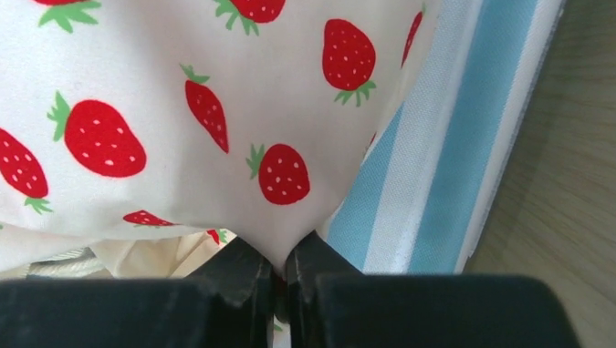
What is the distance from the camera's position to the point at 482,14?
0.500ft

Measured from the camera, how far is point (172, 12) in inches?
3.54

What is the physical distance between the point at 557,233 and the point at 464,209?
0.034 metres

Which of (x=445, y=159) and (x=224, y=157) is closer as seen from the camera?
(x=224, y=157)

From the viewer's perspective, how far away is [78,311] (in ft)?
0.106

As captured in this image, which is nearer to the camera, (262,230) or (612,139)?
(262,230)

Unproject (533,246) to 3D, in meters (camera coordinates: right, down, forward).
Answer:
(0.095, 0.031, 0.171)

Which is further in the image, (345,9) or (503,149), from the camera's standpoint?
(503,149)

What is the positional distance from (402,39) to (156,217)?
0.083 meters

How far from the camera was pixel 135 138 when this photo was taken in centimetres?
9.2

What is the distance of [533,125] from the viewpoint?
0.625 feet

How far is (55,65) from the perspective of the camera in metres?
0.086

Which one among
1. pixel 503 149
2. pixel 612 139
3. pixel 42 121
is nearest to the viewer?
pixel 42 121

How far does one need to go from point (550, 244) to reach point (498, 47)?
80 millimetres

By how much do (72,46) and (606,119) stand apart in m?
0.169

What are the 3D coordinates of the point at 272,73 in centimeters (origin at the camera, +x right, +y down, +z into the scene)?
(-0.9, -2.6, 10.0)

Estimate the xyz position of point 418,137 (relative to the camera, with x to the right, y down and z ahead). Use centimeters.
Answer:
(4.6, -1.6, 16.8)

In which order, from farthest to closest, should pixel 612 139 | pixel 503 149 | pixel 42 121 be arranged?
1. pixel 503 149
2. pixel 612 139
3. pixel 42 121

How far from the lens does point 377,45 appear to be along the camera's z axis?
0.105 metres

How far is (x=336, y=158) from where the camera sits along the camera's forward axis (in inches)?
4.30

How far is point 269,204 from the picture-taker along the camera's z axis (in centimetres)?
10.4

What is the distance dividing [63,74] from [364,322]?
88 millimetres
